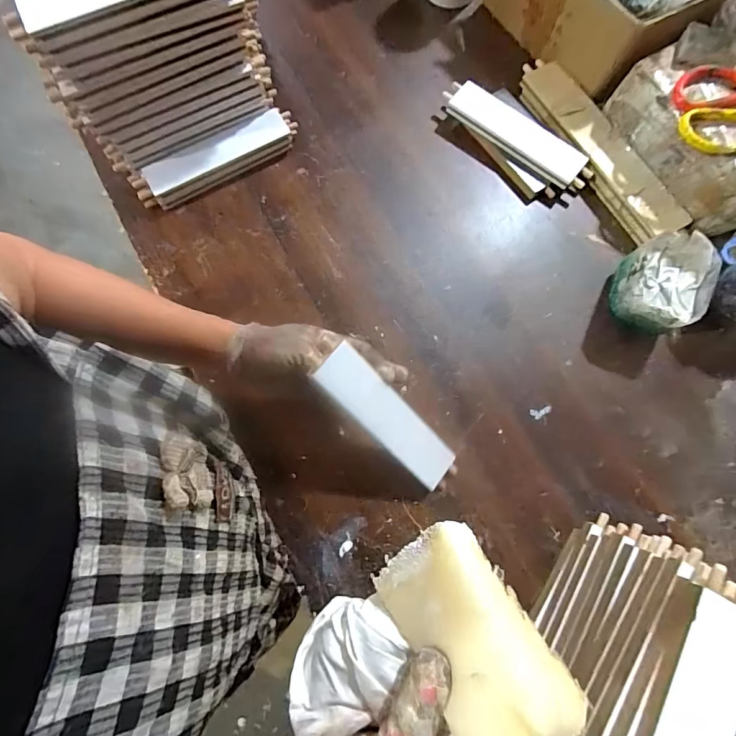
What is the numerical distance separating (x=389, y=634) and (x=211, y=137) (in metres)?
0.570

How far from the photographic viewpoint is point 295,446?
0.475m

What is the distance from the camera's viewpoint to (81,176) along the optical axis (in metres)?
1.461

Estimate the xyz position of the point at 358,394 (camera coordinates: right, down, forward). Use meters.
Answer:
(-0.009, 0.024, 0.391)

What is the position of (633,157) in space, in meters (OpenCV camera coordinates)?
(0.340, -0.271, 0.534)

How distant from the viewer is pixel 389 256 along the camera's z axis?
52.4 cm

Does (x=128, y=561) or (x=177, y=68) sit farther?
(x=177, y=68)

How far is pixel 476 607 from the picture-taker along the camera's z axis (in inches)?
7.95

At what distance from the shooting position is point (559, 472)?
0.484m

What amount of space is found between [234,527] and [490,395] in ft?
1.061

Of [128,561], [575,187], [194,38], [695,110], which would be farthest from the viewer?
[575,187]

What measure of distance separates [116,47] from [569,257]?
0.555m

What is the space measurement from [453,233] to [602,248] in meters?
0.189

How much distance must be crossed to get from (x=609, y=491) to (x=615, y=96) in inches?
19.32

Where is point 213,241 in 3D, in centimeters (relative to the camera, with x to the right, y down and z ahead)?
(-20.0, -16.4, 52.2)

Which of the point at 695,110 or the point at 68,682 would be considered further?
the point at 695,110

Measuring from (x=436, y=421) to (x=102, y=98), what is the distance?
20.11 inches

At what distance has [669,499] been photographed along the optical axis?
477 mm

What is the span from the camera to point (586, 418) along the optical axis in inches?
19.49

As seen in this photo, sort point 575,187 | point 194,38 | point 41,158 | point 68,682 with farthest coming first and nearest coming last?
1. point 41,158
2. point 575,187
3. point 194,38
4. point 68,682

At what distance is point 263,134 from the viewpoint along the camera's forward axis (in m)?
0.525

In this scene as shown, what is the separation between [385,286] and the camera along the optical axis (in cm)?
51.9

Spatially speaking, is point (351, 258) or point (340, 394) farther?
point (351, 258)
